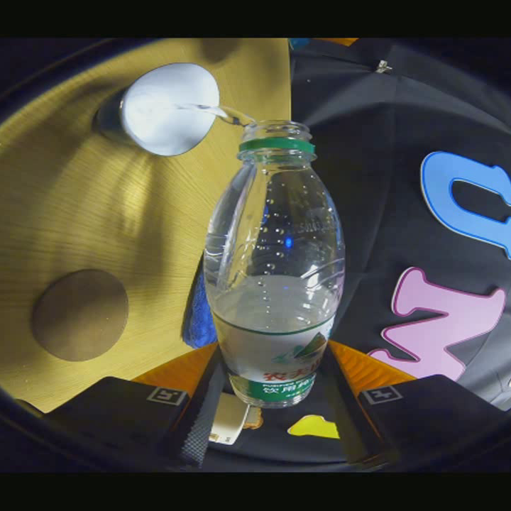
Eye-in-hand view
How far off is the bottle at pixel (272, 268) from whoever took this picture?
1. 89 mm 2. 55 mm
1
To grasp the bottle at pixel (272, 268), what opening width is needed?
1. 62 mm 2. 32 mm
1
